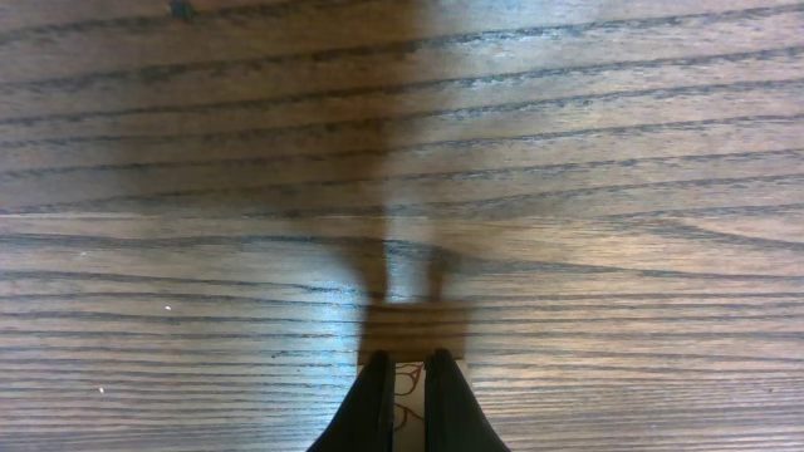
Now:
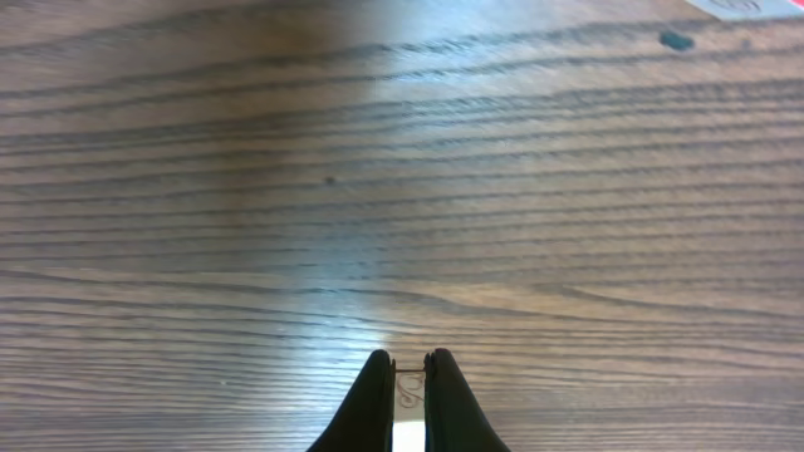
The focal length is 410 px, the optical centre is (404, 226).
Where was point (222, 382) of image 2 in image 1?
[100, 389]
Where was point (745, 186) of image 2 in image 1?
out of view
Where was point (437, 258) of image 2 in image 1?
[427, 170]
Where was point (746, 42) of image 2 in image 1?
out of view
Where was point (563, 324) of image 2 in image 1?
[656, 285]
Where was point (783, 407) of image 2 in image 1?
out of view
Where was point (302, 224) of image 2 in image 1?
[151, 109]
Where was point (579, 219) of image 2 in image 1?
[711, 79]
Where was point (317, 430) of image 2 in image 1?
[267, 447]
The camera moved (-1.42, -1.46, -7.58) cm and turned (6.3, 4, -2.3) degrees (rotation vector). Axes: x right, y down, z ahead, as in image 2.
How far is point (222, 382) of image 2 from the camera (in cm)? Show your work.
In image 1: (100, 389)
Lens distortion: small
Without the rotation = (100, 389) rotated by (-6.3, -4, 2.3) degrees = (27, 441)
Disparity in x = 27 - 222 = -195 px
Pixels from centre = 27 - 404 = -377 px
Depth = (focal length * move right - pixels from centre * move ahead) / disparity = (410 * (-1.42) - (-377) * (-7.58)) / (-195) = (-582.2 - 2857.66) / (-195) = -3439.86 / (-195) = 17.6 cm
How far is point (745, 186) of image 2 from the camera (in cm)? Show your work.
In image 1: out of view, so can't triangulate
Depth by eye ~ 16.5 cm
